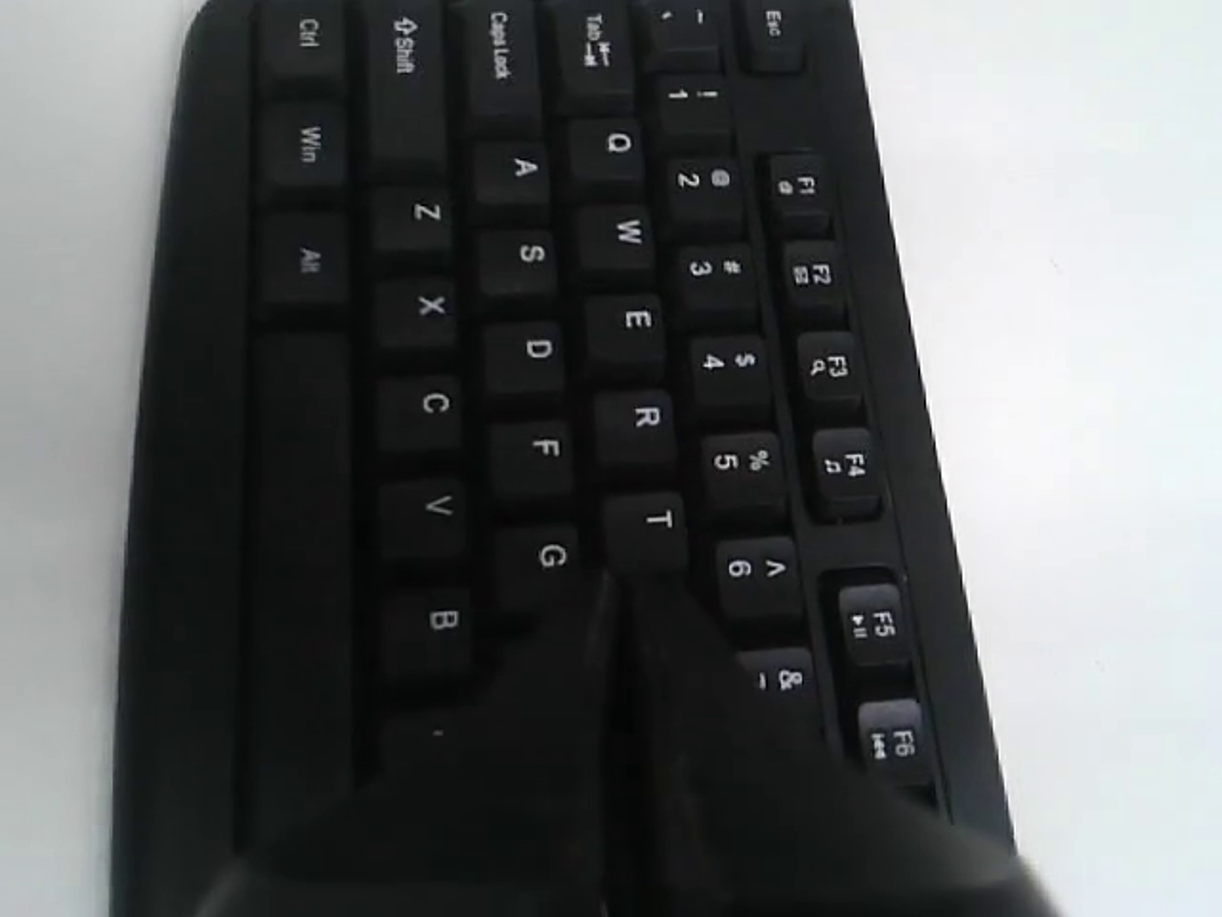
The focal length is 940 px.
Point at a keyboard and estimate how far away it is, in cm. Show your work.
Location: (527, 295)
Edges: (136, 464), (921, 393)
Apparent size = √((921 - 136)² + (464 - 393)²) = 788 px
True size ≈ 14.3 cm
Distance from the camera = focal length × true size / apparent size = 940 × 14.3 / 788 = 17.1 cm
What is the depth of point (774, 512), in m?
0.167
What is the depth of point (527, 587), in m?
0.158
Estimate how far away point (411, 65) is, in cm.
18.5
